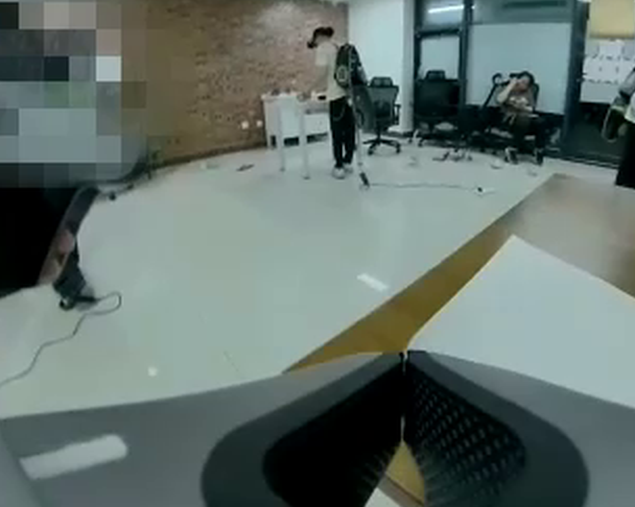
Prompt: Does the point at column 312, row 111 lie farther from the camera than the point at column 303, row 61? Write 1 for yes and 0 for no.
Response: 0

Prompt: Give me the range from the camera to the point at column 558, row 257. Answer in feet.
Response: It's 0.8 ft away.

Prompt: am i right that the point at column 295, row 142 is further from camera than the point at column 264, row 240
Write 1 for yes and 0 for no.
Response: 1

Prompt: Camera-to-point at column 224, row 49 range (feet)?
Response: 13.3 ft or so.

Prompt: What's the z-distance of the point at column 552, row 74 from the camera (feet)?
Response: Looks like 8.7 ft.

